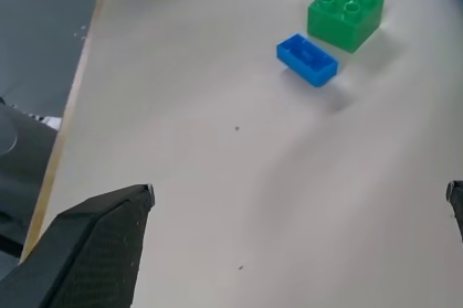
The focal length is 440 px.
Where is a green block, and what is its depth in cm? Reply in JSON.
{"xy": [346, 13], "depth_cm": 23.7}
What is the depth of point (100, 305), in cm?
7.2
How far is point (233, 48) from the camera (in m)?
0.265
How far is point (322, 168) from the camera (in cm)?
20.7
